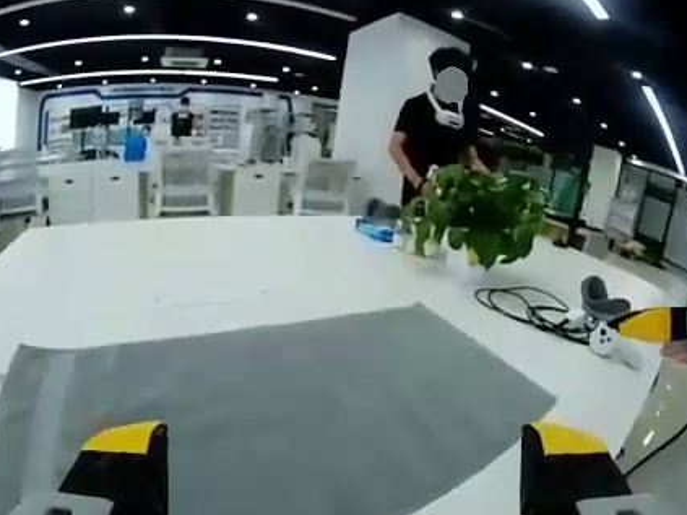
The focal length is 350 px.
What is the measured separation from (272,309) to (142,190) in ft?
8.046

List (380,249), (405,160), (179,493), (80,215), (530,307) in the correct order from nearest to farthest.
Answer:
1. (179,493)
2. (530,307)
3. (380,249)
4. (405,160)
5. (80,215)

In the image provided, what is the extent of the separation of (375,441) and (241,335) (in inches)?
10.14

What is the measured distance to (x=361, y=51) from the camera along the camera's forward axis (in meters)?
3.773

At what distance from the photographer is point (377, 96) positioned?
3.481 meters

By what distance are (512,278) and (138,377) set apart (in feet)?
3.090

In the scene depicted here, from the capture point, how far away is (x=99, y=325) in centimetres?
43.2

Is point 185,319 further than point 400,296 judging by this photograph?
No

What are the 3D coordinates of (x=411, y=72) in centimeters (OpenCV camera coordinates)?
(70.2, -198.2, 323.8)

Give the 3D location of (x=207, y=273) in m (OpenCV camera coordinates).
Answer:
(-0.283, 0.032, 0.674)

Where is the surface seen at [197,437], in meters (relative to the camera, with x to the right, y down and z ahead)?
(-0.151, 0.181, 0.292)

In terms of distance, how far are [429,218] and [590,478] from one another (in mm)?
814

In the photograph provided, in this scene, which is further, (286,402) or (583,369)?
(583,369)

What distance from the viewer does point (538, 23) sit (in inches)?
103.69

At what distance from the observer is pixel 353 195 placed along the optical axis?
125.04 inches

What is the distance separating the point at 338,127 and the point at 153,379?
4.212m

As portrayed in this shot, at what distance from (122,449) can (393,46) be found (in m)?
4.002

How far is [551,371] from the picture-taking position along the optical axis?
480 millimetres

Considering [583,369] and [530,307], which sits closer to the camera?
[583,369]

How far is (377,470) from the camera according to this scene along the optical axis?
0.953 feet

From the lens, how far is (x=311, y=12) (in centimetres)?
371.0

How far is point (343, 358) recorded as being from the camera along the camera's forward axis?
1.539 ft

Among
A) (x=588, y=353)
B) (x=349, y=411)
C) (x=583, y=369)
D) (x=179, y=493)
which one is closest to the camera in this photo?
(x=179, y=493)
